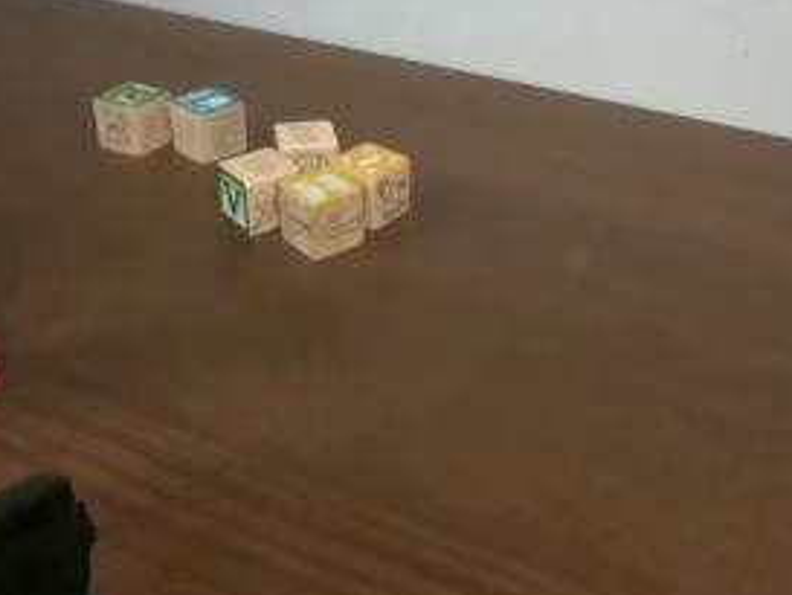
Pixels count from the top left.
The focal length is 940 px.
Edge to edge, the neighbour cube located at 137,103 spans 3.9 centimeters.
